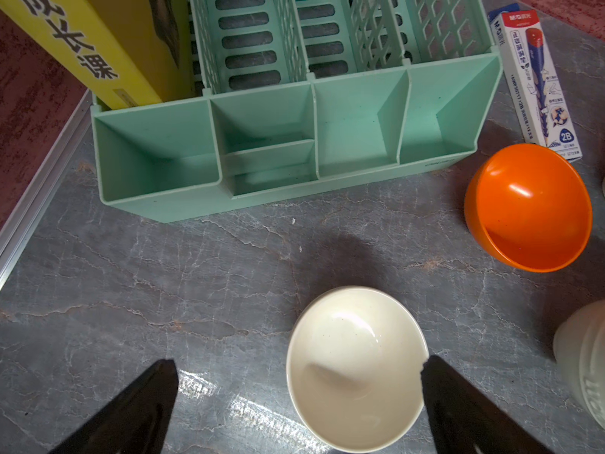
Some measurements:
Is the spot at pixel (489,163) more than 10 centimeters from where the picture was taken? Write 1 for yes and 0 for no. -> 1
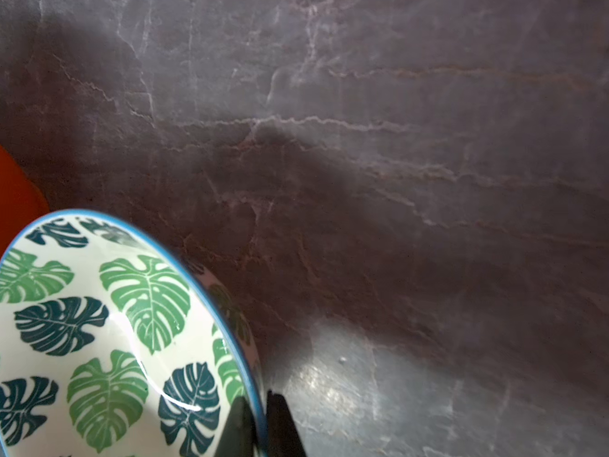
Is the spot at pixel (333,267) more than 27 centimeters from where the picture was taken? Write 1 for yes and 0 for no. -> 0
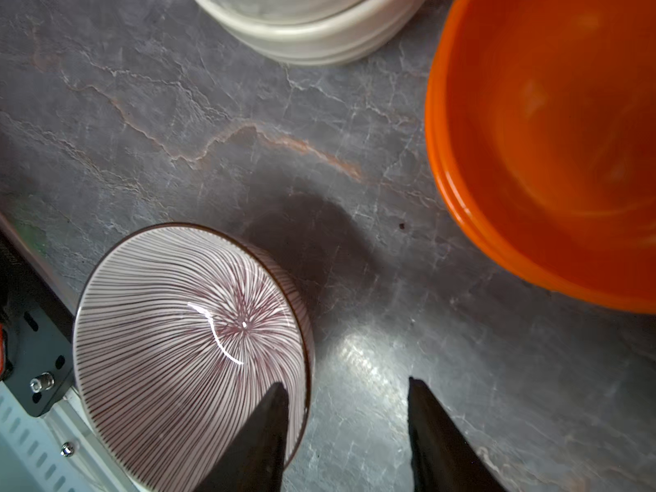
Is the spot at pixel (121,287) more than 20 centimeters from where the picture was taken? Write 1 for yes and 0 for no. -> 0
